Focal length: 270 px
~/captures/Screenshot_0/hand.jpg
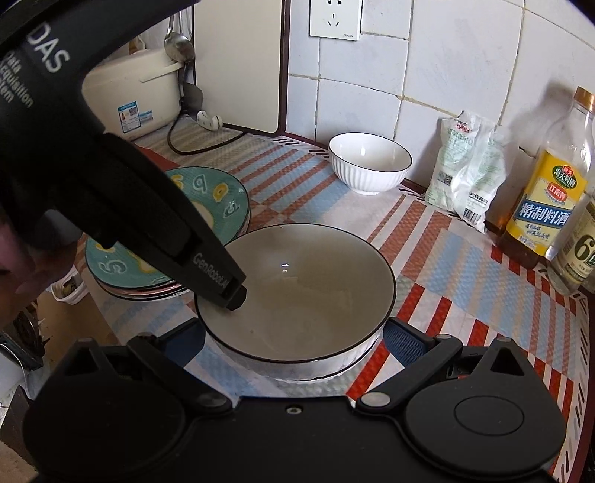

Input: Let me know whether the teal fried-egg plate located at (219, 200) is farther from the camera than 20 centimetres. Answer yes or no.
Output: Yes.
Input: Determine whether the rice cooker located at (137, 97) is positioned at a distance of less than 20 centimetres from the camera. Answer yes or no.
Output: No.
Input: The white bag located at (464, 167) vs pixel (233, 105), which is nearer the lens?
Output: The white bag located at (464, 167).
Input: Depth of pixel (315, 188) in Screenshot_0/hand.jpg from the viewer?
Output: 38.5 centimetres.
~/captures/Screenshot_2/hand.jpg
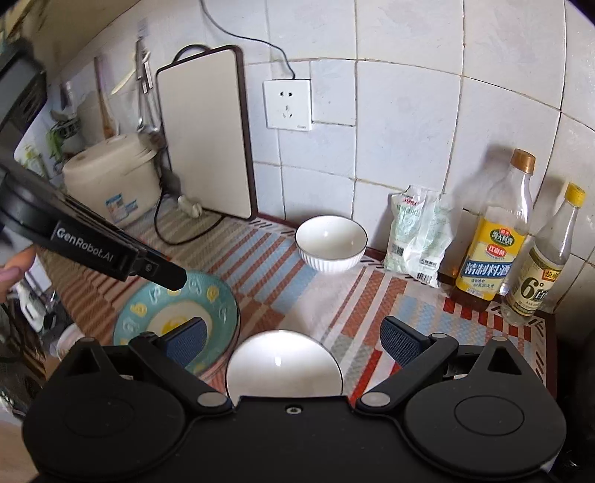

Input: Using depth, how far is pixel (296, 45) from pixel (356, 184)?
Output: 25.4 centimetres.
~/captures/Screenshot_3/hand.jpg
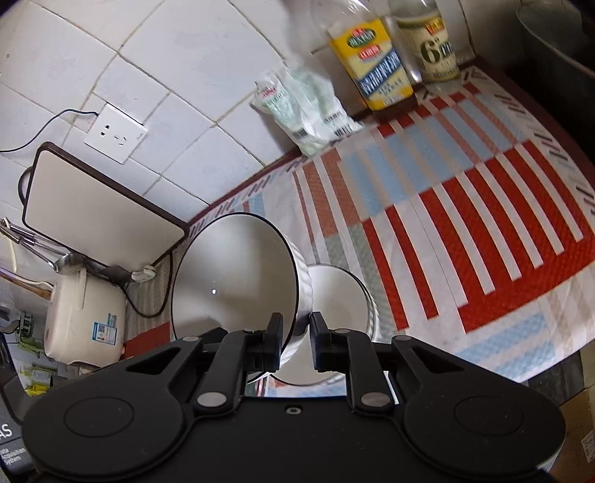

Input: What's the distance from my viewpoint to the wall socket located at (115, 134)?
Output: 34.7 centimetres.
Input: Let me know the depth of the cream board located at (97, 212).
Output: 44.6 centimetres.
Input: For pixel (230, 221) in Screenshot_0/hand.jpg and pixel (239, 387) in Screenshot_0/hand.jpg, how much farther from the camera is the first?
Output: 8.3 centimetres.
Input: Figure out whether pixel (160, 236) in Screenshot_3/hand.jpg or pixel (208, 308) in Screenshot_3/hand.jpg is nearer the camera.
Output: Pixel (208, 308) in Screenshot_3/hand.jpg.
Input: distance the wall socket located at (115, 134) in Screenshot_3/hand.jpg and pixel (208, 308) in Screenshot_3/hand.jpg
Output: 36.3 centimetres.
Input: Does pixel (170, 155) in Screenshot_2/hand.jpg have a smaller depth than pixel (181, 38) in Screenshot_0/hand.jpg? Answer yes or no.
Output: No.
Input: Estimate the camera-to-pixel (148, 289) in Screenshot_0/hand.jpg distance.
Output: 21.6 centimetres.
